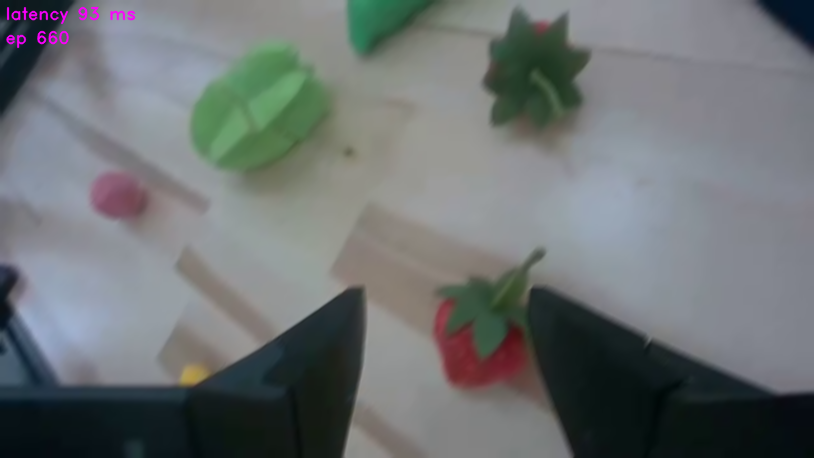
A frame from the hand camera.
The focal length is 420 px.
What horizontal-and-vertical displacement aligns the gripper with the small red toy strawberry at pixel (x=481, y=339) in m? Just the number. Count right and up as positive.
0.010, -0.014
